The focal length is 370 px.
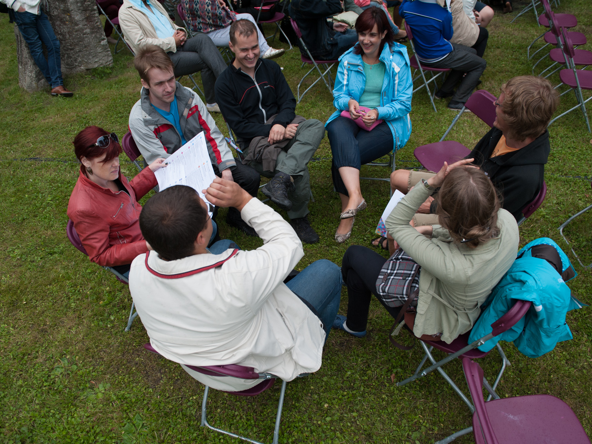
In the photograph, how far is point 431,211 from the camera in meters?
2.54

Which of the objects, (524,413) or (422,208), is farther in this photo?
(422,208)

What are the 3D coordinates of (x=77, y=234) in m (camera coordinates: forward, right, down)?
(2.19, -1.30, 0.07)

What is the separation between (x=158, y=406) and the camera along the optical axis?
2.36 metres

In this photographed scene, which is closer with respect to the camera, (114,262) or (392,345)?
(114,262)

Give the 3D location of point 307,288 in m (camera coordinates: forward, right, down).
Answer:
(2.05, 0.06, 0.37)

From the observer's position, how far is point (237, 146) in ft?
11.5

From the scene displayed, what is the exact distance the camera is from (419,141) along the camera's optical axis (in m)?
4.53

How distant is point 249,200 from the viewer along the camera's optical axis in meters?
1.65

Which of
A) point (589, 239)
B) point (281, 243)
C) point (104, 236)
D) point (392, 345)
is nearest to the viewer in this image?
point (281, 243)

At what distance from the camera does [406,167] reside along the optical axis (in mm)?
4196

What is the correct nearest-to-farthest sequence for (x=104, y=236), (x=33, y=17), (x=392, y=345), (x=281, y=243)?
1. (x=281, y=243)
2. (x=104, y=236)
3. (x=392, y=345)
4. (x=33, y=17)

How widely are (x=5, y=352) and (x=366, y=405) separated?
2594 millimetres

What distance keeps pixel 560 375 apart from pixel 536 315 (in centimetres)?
119

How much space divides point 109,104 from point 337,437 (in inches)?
212

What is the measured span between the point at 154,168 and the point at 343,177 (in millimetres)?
1520

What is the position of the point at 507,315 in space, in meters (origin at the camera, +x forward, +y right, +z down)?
(1.55, 0.88, 0.39)

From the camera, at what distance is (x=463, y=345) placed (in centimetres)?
196

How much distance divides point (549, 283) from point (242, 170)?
2.34 metres

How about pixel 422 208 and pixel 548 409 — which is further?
pixel 422 208

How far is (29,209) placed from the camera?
151 inches

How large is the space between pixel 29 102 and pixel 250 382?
6.09 metres

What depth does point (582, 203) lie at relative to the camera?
361 cm
